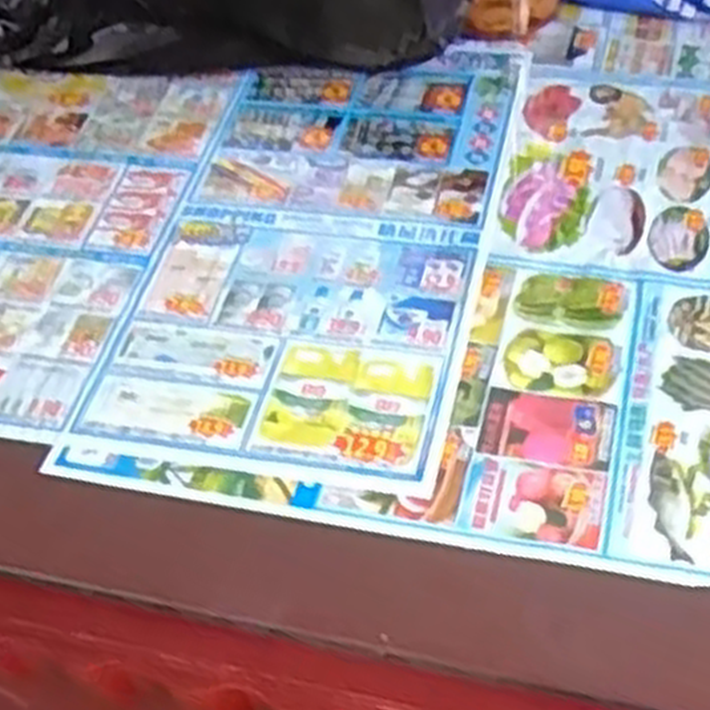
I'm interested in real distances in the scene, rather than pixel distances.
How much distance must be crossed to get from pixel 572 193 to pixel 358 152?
108mm

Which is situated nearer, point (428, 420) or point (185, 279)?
point (428, 420)

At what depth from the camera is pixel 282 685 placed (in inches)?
13.79

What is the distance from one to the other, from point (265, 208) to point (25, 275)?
0.11 metres

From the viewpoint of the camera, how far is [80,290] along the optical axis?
485mm

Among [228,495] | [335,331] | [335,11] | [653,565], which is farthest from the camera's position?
[335,11]

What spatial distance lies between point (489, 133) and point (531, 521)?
0.23m

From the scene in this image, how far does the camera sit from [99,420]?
430 mm

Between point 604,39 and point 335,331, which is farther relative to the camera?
point 604,39

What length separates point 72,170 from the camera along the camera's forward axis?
54.6 centimetres

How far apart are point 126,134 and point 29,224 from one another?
3.07 inches

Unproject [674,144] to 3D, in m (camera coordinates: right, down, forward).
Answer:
(0.153, -0.100, 0.518)

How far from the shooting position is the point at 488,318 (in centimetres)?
45.0

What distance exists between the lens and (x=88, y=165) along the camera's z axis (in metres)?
0.55

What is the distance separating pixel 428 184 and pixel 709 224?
13.0 cm

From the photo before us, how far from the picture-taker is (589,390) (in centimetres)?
41.9

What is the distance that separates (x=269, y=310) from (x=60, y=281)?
101 mm

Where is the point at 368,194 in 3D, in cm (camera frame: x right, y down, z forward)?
(0.7, -7.6, 51.6)

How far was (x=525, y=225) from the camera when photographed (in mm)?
488

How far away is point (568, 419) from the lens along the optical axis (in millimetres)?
409

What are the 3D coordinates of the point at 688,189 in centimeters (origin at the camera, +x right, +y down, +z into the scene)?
(15.4, -7.6, 49.6)

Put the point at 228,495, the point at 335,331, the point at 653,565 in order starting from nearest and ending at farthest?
the point at 653,565
the point at 228,495
the point at 335,331

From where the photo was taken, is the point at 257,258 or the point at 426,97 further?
the point at 426,97
